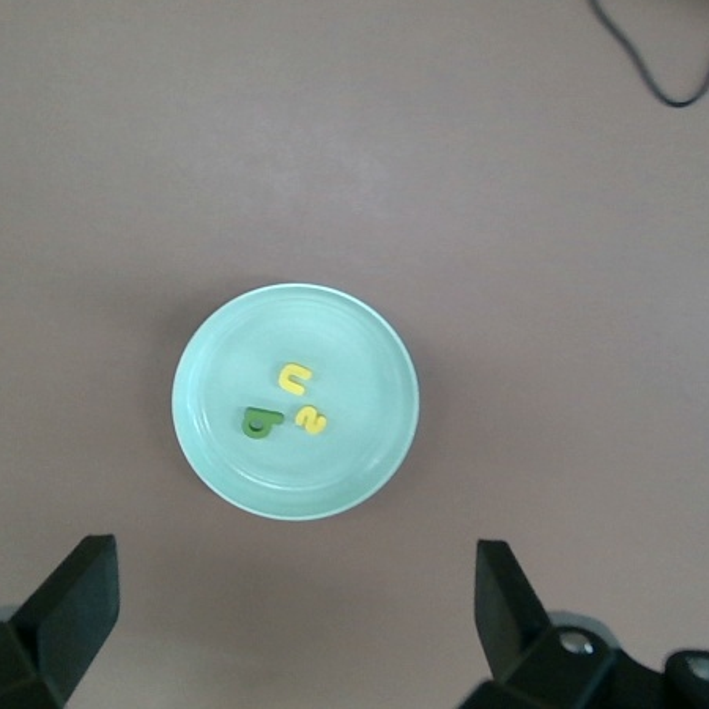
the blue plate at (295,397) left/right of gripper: Left.
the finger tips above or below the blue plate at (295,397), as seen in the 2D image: Below.
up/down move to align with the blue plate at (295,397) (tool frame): 35 millimetres down.
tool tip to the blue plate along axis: 348 millimetres.
